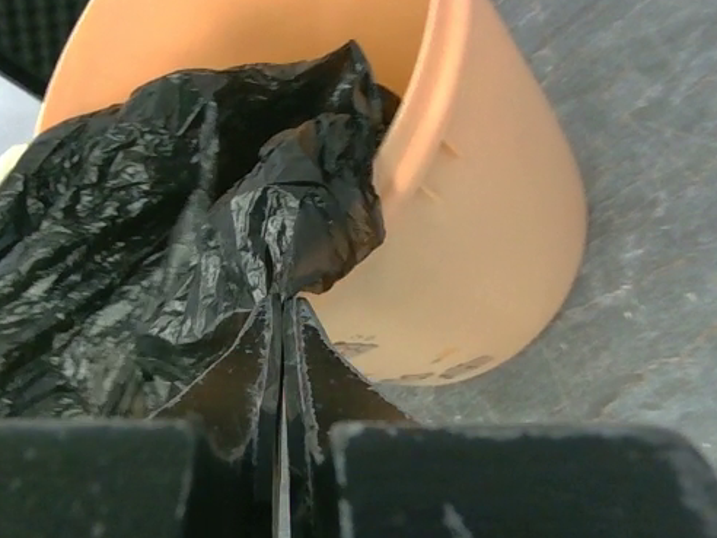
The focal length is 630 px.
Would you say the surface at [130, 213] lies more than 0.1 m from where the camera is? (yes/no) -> Yes
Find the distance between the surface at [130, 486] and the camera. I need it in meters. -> Roughly 0.031 m from the viewpoint.
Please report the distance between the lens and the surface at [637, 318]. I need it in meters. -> Depth: 0.377 m.
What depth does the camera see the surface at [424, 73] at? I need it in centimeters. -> Close to 19.2 cm.
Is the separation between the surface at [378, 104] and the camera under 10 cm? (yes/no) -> No
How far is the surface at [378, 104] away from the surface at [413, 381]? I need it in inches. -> approx 7.5 in
